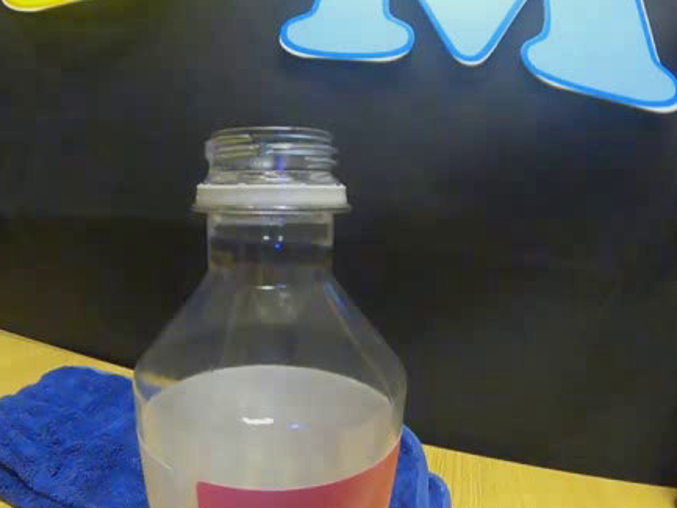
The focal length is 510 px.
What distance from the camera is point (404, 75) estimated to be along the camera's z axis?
0.429 m

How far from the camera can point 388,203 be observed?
437mm

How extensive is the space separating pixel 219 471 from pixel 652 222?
440 millimetres

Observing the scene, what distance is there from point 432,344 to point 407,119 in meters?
0.226

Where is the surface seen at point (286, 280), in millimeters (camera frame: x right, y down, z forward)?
(-9, 5, 87)

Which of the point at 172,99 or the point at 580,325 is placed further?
the point at 172,99

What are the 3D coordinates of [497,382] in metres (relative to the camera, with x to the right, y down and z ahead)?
(0.146, 0.123, 0.418)

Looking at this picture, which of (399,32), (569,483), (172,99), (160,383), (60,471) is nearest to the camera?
(160,383)

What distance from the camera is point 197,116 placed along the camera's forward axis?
18.68 inches

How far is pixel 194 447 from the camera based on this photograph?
73mm

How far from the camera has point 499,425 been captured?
418 mm

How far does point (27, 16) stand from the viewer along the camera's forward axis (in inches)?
19.61

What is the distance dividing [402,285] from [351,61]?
0.238 metres

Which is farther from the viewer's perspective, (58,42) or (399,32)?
(58,42)

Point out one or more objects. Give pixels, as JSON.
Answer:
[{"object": "clear water bottle", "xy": [269, 458]}]

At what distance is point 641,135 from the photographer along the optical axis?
382mm

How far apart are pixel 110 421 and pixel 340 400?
0.289 metres

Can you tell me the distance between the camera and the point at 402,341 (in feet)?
1.439
